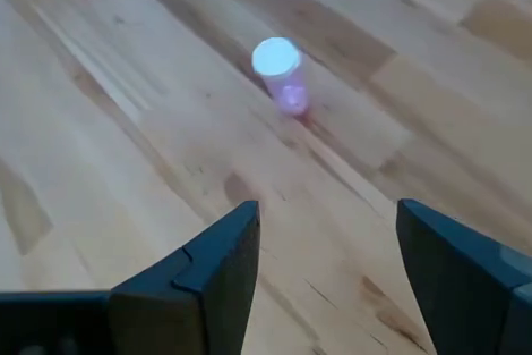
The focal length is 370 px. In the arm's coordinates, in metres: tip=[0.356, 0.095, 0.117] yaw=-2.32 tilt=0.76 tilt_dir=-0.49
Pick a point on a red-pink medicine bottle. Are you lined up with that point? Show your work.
Red-pink medicine bottle: pixel (275, 56)
Going straight down, the gripper lands at: (366, 254)
Error right in the picture ≈ -0.040 m
Error up in the picture ≈ 0.106 m
Picture right, in the arm's axes = (cos(yaw), sin(yaw)) = (cos(-2.32), sin(-2.32)) = (-0.681, -0.732)
Picture up, in the arm's axes = (-sin(yaw), cos(yaw)) = (0.732, -0.681)
Move = error right × picture right + error up × picture up = -0.040 × (-0.681, -0.732) + 0.106 × (0.732, -0.681) = (0.105, -0.043) m
Goal = tip + move = (0.356, 0.095) + (0.105, -0.043) = (0.461, 0.052) m
Length of the move = √(0.105² + (-0.043)²) = 0.113 m
Lined up (within 0.02 m)? 0.113 ≥ 0.02, so no
